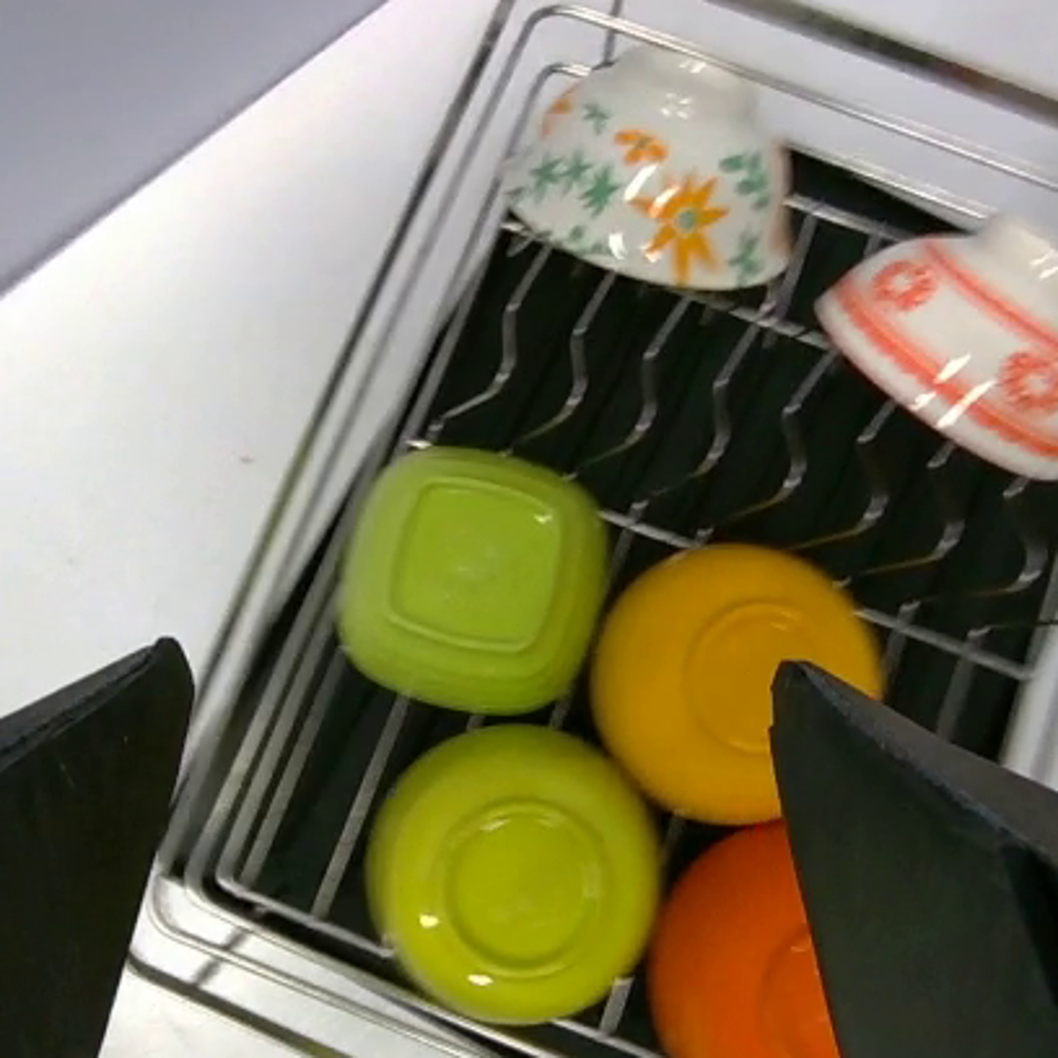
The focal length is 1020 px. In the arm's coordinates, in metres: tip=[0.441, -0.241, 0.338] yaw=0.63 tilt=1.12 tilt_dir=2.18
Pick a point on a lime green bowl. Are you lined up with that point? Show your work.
Lime green bowl: at (512, 859)
Where the gripper would land if lowered vertically: (477, 752)
Error right in the picture ~ 0.013 m
Error up in the picture ~ -0.037 m
Picture right, in the arm's axes = (cos(yaw), sin(yaw)) = (cos(0.63), sin(0.63)) = (0.808, 0.589)
Picture up, in the arm's axes = (-sin(yaw), cos(yaw)) = (-0.589, 0.808)
Move = error right * picture right + error up * picture up = 0.013 * (0.808, 0.589) + (-0.037) * (-0.589, 0.808) = (0.032, -0.022) m
Target = tip + move = (0.441, -0.241) + (0.032, -0.022) = (0.473, -0.263) m
Length of the move = sqrt(0.032**2 + (-0.022)**2) = 0.039 m
Lined up (within 0.02 m)? 0.039 >= 0.02, so no
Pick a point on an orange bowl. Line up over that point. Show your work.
Orange bowl: at (737, 997)
Where the gripper would land if lowered vertically: (477, 752)
Error right in the picture ~ 0.092 m
Error up in the picture ~ -0.082 m
Picture right, in the arm's axes = (cos(yaw), sin(yaw)) = (cos(0.63), sin(0.63)) = (0.808, 0.589)
Picture up, in the arm's axes = (-sin(yaw), cos(yaw)) = (-0.589, 0.808)
Move = error right * picture right + error up * picture up = 0.092 * (0.808, 0.589) + (-0.082) * (-0.589, 0.808) = (0.123, -0.012) m
Target = tip + move = (0.441, -0.241) + (0.123, -0.012) = (0.564, -0.253) m
Length of the move = sqrt(0.123**2 + (-0.012)**2) = 0.124 m
Lined up already (within 0.02 m)? 0.124 >= 0.02, so no
